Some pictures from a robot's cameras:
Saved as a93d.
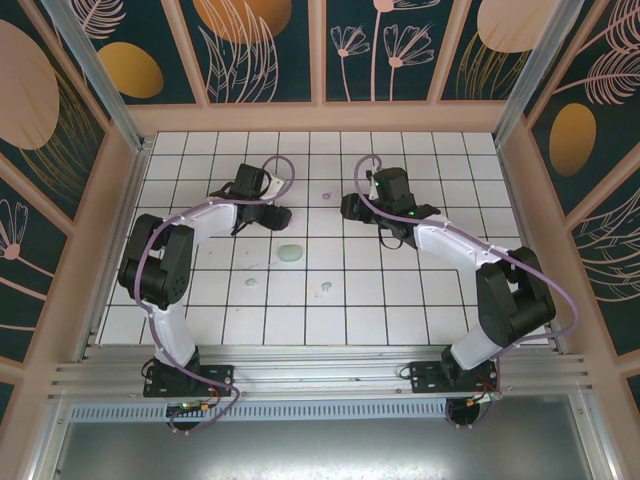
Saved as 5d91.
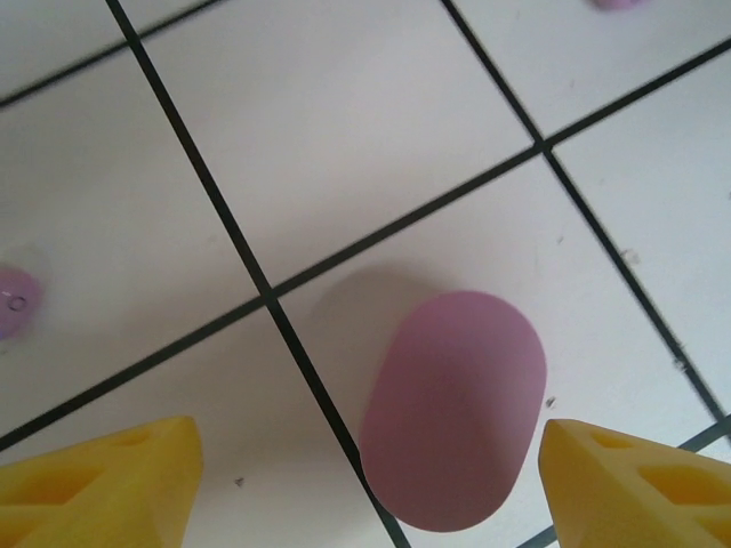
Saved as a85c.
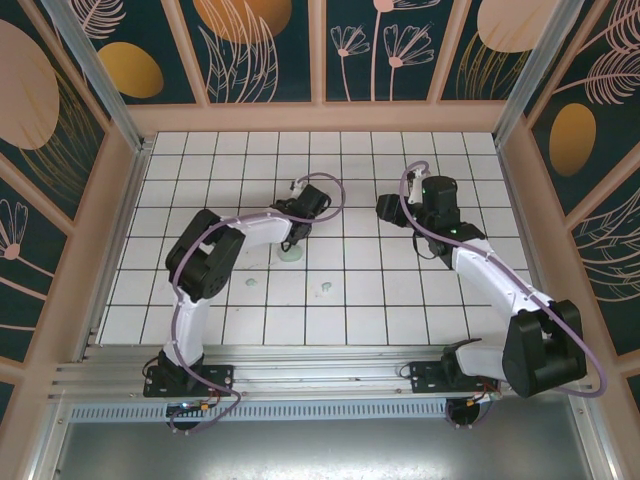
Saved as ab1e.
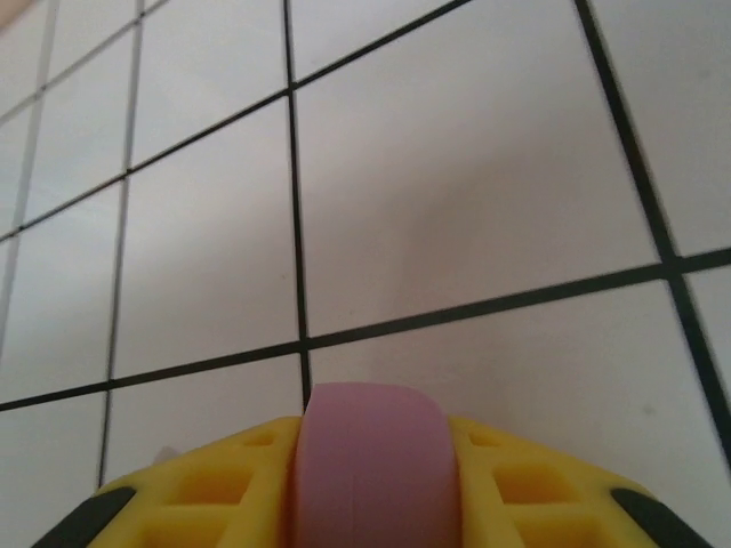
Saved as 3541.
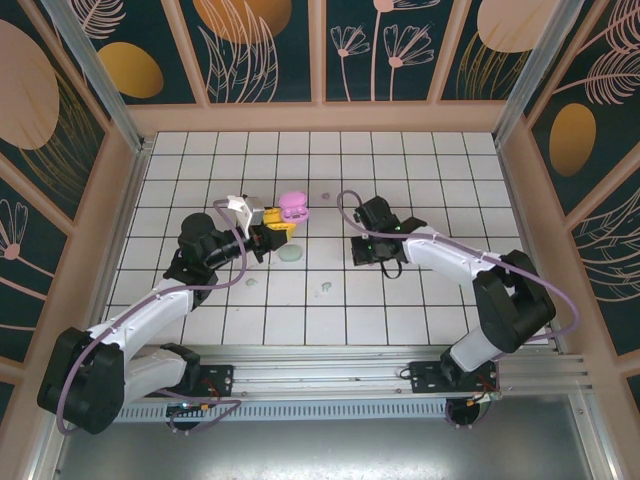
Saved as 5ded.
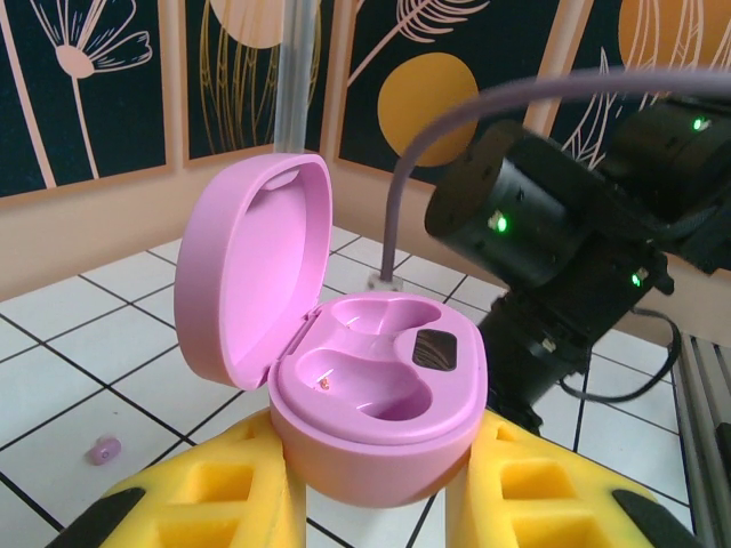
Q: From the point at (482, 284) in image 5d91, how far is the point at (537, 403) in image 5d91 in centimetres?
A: 3.7
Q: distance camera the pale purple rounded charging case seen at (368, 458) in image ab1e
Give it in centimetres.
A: 7.1
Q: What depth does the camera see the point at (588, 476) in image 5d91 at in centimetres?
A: 7.7
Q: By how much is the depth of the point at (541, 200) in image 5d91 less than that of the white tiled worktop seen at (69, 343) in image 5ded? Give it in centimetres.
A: 31.6
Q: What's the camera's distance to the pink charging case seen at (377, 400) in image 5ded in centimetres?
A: 8.4
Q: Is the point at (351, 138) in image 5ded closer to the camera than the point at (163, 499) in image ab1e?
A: no
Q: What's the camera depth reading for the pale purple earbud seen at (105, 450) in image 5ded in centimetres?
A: 34.9
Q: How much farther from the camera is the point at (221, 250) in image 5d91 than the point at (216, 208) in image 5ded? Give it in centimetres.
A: 7.3
